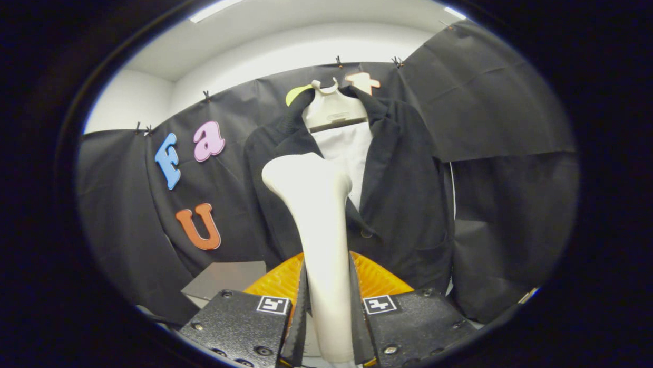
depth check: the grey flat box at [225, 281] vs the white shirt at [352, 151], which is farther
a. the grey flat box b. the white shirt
a
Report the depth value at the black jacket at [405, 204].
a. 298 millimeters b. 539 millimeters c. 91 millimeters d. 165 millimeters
a
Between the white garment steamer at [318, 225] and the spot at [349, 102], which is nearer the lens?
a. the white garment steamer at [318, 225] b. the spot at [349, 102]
a
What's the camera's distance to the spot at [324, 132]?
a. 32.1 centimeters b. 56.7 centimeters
a
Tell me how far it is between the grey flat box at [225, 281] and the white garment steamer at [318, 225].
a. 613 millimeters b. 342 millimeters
a
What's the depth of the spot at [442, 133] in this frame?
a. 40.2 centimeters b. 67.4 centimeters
b
